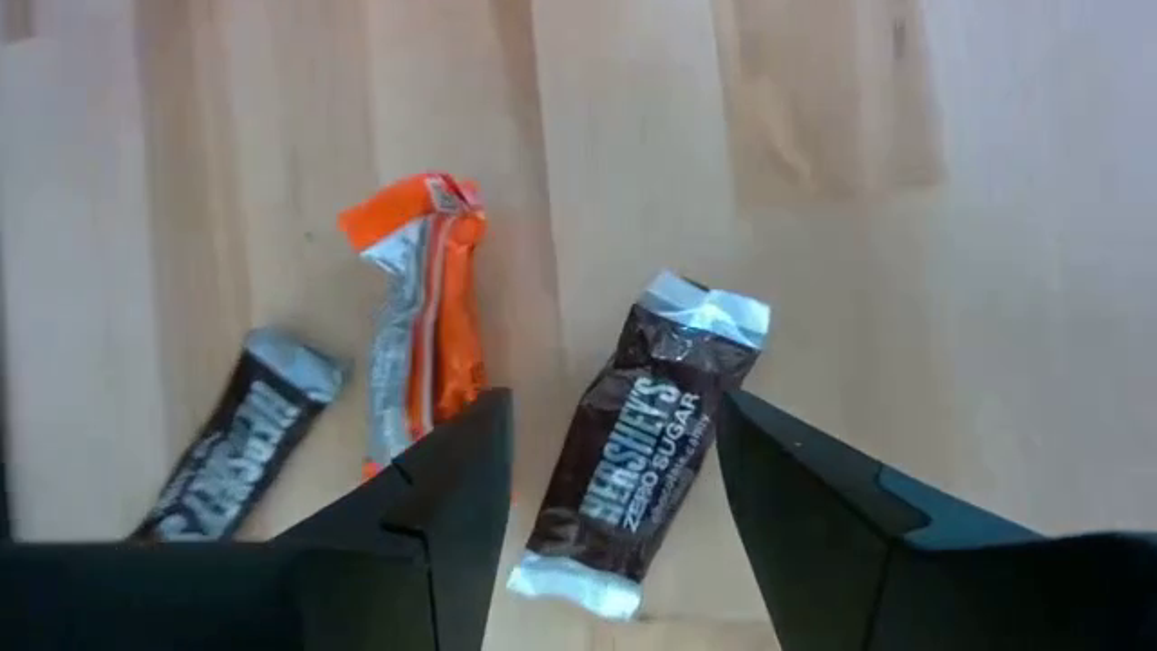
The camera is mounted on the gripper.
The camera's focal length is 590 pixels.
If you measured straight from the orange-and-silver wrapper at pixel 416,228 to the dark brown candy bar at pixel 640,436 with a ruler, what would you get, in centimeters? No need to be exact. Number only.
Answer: 7
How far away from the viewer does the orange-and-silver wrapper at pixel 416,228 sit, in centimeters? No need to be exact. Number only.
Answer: 13
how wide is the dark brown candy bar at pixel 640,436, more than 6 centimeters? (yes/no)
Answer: No
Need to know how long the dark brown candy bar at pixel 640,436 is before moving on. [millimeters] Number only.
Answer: 74
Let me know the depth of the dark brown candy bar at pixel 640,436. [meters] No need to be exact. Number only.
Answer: 0.12
